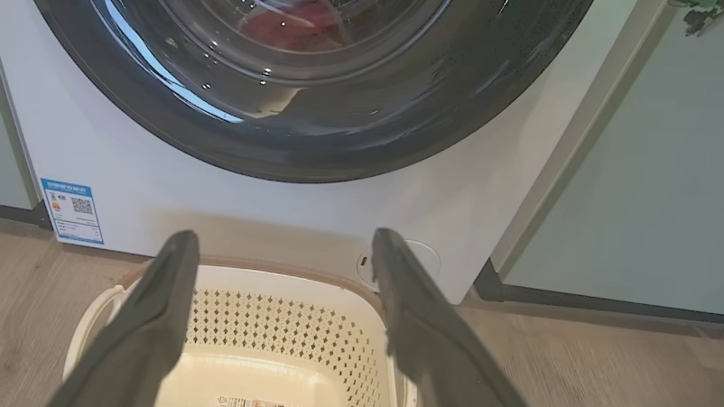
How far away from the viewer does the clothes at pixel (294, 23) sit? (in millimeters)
Close to 426 millimeters.
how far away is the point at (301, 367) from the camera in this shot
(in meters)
Roughly 0.575 meters.
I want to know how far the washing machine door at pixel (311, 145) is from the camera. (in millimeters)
Roughly 459 millimeters.
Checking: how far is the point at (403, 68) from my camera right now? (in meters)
Roughly 0.419 meters from the viewpoint.
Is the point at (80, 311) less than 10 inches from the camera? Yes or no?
No
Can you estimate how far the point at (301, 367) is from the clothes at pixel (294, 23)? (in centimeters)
I get 41.7 centimeters.
